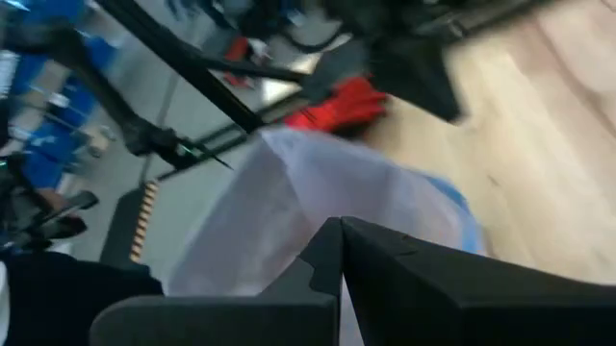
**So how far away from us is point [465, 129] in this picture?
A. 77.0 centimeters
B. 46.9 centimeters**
B

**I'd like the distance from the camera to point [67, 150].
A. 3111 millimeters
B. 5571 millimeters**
A

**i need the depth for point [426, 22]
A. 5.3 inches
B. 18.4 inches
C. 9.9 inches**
C

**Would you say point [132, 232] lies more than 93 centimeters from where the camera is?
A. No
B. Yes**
B

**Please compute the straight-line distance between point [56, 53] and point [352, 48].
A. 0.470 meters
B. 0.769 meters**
B

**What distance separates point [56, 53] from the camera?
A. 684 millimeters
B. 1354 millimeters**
A

